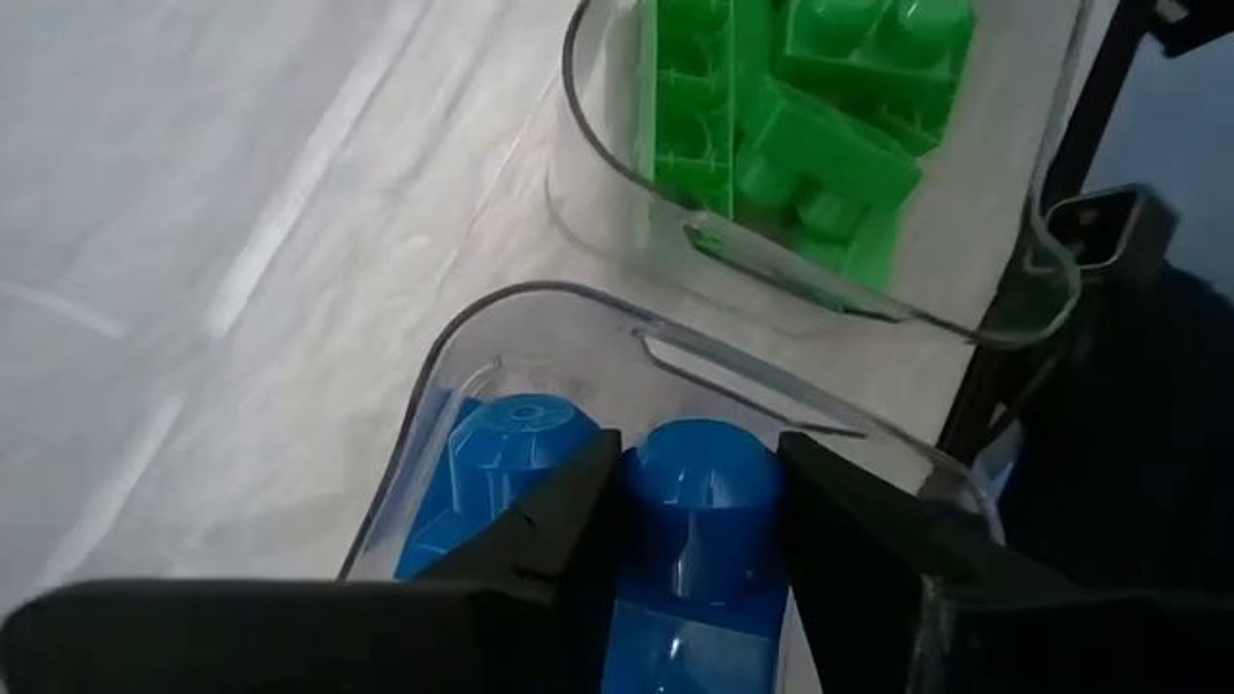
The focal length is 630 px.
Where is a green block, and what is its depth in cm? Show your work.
Location: (876, 51)
Edge pixels: (777, 53), (966, 53)
Size in pixels = 966 − 777 = 189 px
Physical size ≈ 7.1 cm
Depth = focal length × physical size / size in pixels = 630 × 7.1 / 189 = 23.7 cm
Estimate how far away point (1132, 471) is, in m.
0.323
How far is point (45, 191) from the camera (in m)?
0.215
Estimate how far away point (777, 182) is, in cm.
23.4
